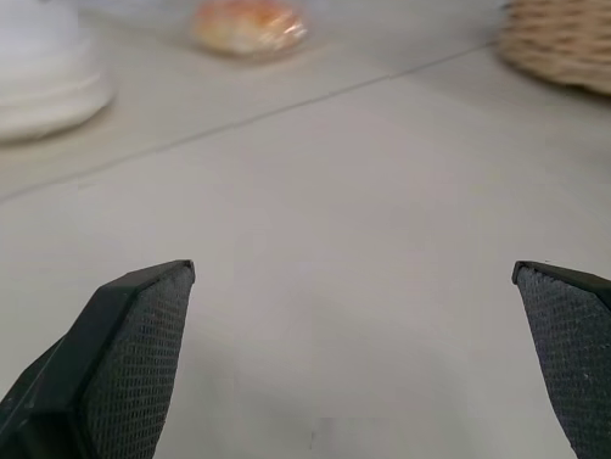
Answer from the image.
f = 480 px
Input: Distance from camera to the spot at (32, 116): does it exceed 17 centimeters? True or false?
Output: true
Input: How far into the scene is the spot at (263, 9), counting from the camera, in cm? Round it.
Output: 40 centimeters
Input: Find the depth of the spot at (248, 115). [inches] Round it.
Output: 13 inches
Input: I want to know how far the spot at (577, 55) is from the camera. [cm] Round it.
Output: 35 centimeters
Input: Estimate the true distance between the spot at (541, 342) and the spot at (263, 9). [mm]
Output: 374 millimeters
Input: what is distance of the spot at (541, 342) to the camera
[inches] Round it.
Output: 4 inches
